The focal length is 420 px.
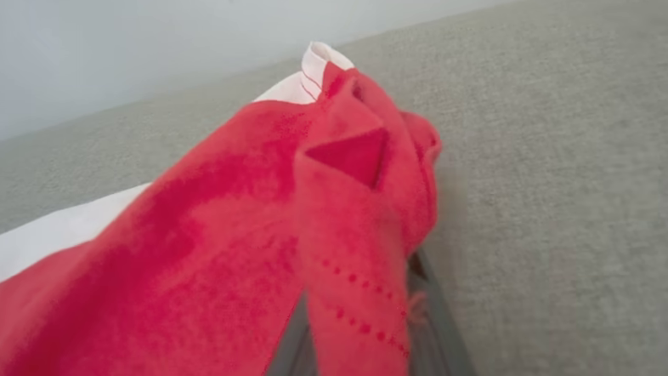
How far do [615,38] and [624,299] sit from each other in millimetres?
123

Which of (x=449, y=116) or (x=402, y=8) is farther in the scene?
(x=402, y=8)

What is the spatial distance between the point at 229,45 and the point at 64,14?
0.143 m

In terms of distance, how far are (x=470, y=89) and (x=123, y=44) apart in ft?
1.169

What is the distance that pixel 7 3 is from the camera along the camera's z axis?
0.394 metres

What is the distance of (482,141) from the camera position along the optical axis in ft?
0.486

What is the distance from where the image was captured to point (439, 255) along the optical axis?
0.122 m

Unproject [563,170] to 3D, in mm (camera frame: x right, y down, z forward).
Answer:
(74, -6, 126)

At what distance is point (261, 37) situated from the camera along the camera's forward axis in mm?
390

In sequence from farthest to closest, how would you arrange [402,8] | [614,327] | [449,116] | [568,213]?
[402,8] → [449,116] → [568,213] → [614,327]

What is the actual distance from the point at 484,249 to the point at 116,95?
17.44 inches

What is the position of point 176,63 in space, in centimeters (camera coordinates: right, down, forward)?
(-14.7, -11.8, 41.9)

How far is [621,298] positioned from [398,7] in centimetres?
31.6

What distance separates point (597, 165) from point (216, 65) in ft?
1.207

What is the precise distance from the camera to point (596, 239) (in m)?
0.107

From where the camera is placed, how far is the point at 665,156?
4.55 inches

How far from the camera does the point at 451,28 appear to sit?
0.716 ft

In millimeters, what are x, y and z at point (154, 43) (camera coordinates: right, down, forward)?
(-163, -132, 407)

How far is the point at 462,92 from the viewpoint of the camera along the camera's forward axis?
173 mm

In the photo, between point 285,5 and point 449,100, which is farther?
point 285,5

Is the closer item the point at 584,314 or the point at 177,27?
the point at 584,314

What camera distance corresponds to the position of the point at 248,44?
1.301 feet

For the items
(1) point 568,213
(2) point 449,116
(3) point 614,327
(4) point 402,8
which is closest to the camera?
(3) point 614,327
